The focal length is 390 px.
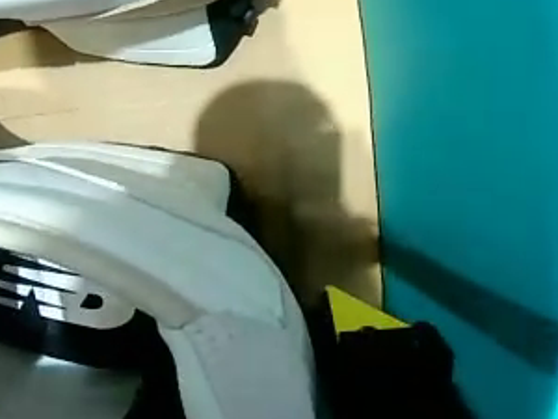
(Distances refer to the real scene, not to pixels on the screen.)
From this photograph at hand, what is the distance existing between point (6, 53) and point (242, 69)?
0.13 m

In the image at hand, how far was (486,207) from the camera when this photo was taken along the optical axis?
108mm

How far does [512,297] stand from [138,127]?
0.547 ft

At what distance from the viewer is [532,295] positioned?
0.09 meters

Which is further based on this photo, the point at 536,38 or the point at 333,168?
the point at 333,168

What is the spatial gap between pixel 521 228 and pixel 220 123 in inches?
5.36

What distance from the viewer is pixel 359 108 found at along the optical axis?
0.19m

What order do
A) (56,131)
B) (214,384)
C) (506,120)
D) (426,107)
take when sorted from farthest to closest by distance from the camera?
(56,131) > (426,107) > (506,120) > (214,384)

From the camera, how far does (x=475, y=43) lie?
9.7 cm

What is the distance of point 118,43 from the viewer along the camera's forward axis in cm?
14.6

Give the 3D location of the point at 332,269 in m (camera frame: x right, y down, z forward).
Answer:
(0.027, 0.031, 0.203)

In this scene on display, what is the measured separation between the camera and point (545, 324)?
8.4cm

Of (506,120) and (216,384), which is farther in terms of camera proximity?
(506,120)

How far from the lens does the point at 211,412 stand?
0.222 ft

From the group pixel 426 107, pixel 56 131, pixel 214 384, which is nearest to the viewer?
pixel 214 384

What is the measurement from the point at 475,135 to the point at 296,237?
0.11 m

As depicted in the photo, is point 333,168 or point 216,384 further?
point 333,168

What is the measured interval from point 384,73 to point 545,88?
0.10 meters

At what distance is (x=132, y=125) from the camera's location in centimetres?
17.5

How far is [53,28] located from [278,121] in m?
0.11

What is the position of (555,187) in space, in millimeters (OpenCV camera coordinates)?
(65, -3, 76)

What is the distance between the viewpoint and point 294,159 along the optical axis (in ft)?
0.62

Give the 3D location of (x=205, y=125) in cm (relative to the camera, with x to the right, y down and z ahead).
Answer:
(-3.5, -3.9, 18.0)
